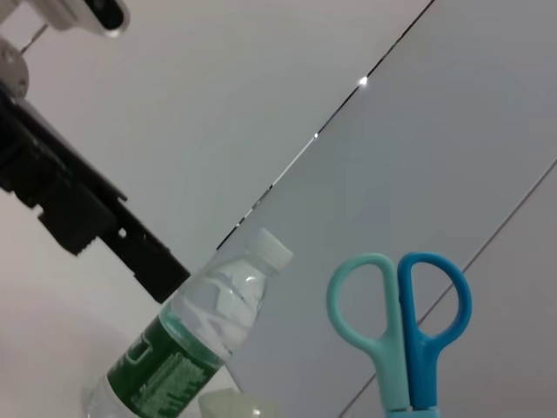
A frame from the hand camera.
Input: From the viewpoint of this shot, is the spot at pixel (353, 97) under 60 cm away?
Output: no
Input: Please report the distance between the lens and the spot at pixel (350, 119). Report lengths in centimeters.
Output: about 84.4 cm
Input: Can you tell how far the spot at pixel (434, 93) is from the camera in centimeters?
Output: about 74.9 cm
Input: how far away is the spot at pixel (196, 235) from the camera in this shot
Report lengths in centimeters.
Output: about 85.1 cm
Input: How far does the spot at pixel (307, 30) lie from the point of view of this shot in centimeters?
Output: about 81.1 cm
